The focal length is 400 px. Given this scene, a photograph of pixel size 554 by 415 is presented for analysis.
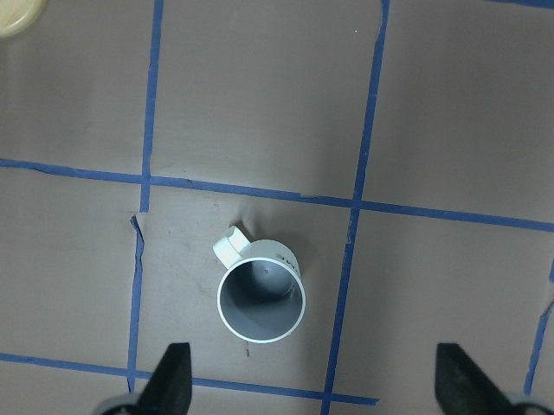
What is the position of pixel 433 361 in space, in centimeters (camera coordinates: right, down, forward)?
(18.5, 18.9, 48.5)

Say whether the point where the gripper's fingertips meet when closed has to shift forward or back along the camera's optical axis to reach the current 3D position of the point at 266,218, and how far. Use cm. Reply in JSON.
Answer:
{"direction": "forward", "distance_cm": 30.4}

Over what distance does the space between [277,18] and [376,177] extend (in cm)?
20.6

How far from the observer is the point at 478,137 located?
44.7 centimetres

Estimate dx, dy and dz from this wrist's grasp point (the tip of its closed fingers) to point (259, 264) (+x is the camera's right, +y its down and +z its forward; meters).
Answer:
(-0.037, 0.010, 0.309)

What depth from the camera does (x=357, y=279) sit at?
0.473 meters

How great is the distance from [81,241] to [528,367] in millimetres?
557

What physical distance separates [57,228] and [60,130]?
11.4 centimetres

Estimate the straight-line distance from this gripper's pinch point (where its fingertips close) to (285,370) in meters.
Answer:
0.360

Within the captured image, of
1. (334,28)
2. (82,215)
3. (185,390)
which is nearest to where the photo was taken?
(185,390)

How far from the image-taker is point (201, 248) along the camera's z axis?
47.0 cm

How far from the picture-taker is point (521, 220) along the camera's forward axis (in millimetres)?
460

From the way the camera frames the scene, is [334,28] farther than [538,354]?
No

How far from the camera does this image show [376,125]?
0.447 meters

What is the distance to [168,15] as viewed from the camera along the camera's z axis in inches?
17.06

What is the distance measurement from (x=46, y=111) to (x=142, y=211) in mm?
154

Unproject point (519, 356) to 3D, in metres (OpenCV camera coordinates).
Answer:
(0.290, 0.182, 0.483)

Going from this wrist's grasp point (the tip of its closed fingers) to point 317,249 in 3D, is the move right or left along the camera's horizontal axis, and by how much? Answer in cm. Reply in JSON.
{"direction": "right", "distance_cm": 3.1}

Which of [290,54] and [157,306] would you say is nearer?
[290,54]

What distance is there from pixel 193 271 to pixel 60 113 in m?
0.234

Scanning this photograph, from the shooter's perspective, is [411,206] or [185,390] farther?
[411,206]

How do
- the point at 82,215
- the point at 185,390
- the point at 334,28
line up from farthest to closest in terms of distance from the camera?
the point at 82,215
the point at 334,28
the point at 185,390

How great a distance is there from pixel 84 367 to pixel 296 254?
0.978 ft

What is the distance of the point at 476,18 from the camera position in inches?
16.90

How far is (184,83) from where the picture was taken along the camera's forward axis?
1.455 feet

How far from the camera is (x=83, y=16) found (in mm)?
435

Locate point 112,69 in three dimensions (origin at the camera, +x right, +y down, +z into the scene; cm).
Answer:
(-18.6, -15.2, 44.2)
